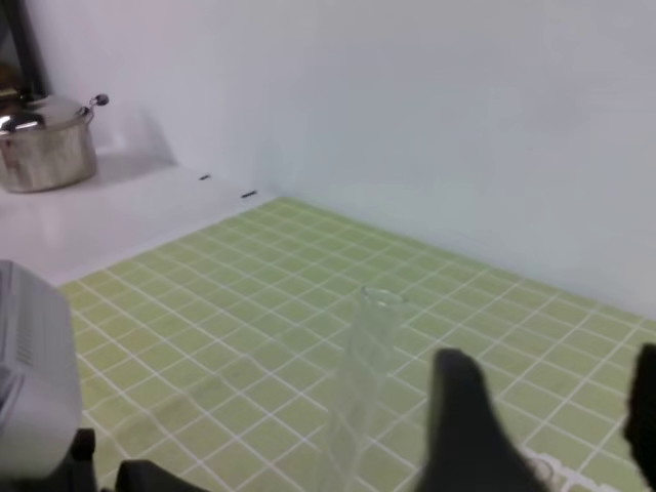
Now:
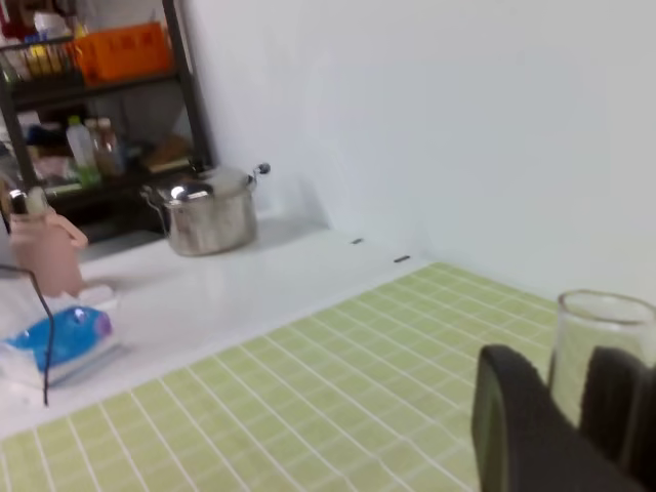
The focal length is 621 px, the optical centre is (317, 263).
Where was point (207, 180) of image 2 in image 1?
[37, 111]
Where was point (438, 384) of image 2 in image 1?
[278, 306]
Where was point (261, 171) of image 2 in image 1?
[99, 102]
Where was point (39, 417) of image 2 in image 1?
out of view
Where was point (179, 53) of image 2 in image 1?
out of view
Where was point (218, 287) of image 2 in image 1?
[54, 224]
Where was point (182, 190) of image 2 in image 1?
[9, 120]
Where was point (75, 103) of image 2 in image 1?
out of view
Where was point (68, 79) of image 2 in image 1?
out of view
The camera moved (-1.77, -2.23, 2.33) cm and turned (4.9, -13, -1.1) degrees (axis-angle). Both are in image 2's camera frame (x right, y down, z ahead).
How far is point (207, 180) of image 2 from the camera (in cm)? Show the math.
Match in image 1: (37, 111)
Lens distortion: small
Corrected for the turn = (37, 111) rotated by (-4.9, 13, 1.1) degrees = (199, 171)
Shift in y = 171 − 180 = -9 px, too small to triangulate
Estimated depth ≈ 133.9 cm
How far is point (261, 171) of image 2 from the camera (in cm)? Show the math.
Match in image 1: (99, 102)
Lens distortion: small
Corrected for the turn = (99, 102) rotated by (-4.9, 13, 1.1) degrees = (253, 162)
Shift in y = 162 − 171 = -9 px, too small to triangulate
Estimated depth ≈ 145.5 cm
